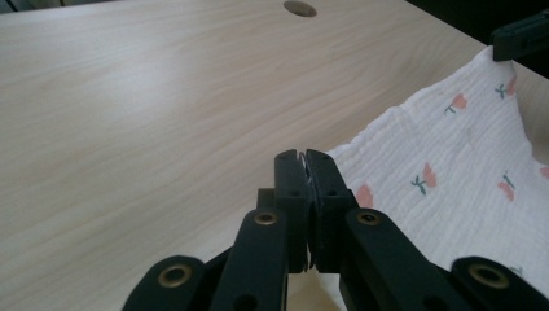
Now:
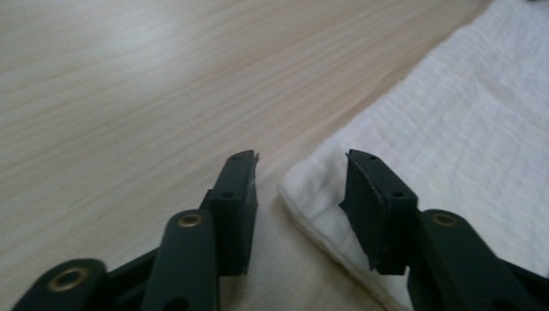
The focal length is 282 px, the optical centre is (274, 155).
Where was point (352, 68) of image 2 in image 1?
hidden
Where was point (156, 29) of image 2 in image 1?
[168, 167]
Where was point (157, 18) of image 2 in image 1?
[169, 156]
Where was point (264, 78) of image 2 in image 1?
hidden
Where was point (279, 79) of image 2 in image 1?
hidden
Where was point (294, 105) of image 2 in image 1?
hidden
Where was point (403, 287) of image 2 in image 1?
on the gripper
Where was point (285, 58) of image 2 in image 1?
hidden
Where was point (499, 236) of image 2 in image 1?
out of view
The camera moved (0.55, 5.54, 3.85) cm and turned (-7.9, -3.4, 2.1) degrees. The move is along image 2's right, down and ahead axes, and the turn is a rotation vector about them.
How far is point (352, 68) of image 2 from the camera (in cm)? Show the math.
Match in image 1: hidden, so can't triangulate
Depth ~ 16.5 cm
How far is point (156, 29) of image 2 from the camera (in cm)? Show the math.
Match in image 1: (168, 167)
Lens distortion: small
With the camera's turn undone = (168, 167) rotated by (7.9, 3.4, -2.1) degrees = (186, 132)
Parallax in y = 132 - 29 = 103 px
Pixels from centre = 132 - 155 = -23 px
Depth = (focal length * move down - pixels from centre * move ahead) / parallax = (282 * 5.54 - (-23) * 3.85) / 103 = (1562.28 - (-88.55)) / 103 = 1650.83 / 103 = 16.0 cm
